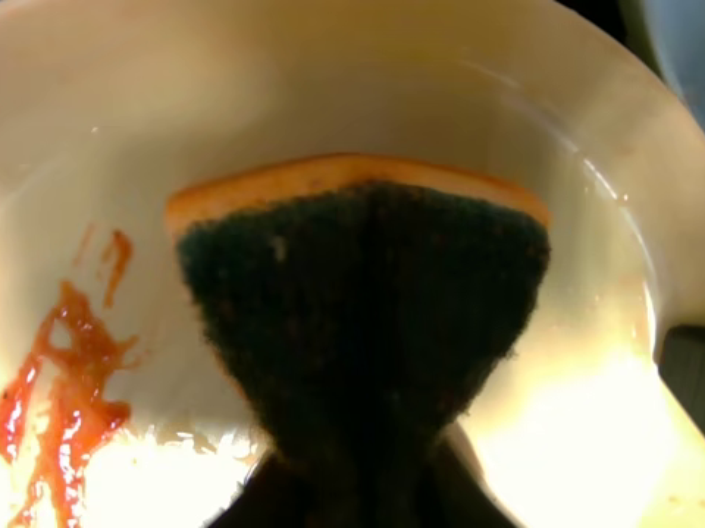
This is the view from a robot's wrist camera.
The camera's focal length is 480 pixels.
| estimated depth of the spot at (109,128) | 7 cm |
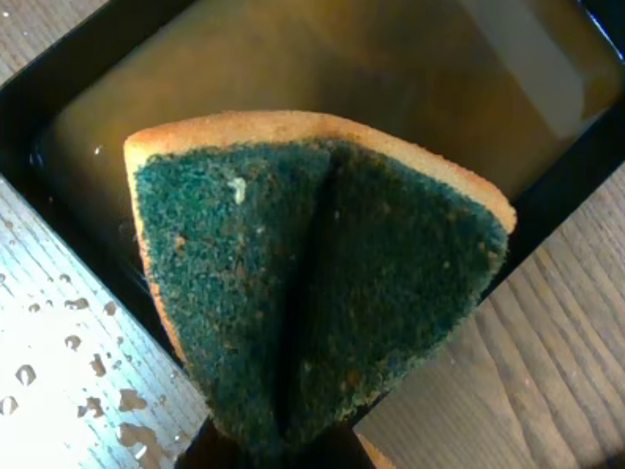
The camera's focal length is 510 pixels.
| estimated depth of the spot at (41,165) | 21 cm |
